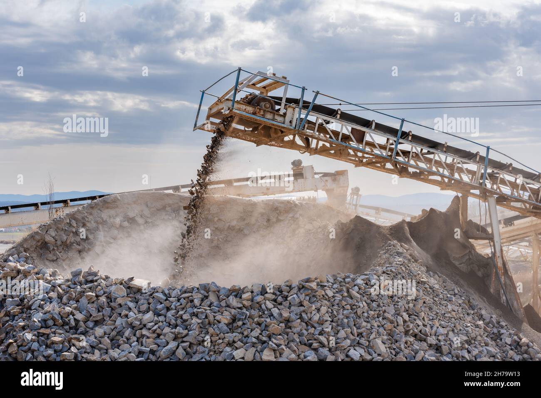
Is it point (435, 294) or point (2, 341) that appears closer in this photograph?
point (2, 341)

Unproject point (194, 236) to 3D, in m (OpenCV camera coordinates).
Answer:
(-2.54, 1.26, 14.79)

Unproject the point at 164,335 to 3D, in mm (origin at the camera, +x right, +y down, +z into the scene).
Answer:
(-2146, 2763, 8859)

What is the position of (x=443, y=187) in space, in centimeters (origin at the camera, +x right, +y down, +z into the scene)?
(583, -39, 1476)

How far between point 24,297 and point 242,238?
8156mm

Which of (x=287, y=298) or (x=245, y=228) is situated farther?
(x=245, y=228)

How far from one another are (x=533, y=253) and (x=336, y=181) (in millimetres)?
9599

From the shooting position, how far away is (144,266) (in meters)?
15.3

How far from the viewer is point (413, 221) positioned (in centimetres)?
1595

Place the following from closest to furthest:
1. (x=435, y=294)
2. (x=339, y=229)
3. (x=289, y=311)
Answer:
1. (x=289, y=311)
2. (x=435, y=294)
3. (x=339, y=229)

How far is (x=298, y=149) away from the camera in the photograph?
13.1m

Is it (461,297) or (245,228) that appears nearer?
(461,297)

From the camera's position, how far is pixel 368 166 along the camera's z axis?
1379 centimetres

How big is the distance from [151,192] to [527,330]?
44.8 feet

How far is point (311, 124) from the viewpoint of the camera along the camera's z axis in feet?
41.5

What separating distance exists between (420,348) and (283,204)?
9272 millimetres

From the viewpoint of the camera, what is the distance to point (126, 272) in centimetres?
1453

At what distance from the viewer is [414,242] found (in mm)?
14172

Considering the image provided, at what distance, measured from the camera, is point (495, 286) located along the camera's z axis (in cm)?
1400

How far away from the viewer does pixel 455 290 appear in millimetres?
12383

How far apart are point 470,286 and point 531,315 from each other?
12.1 feet

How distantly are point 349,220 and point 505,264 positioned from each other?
5.46 metres

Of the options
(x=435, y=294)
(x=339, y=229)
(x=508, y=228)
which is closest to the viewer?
(x=435, y=294)
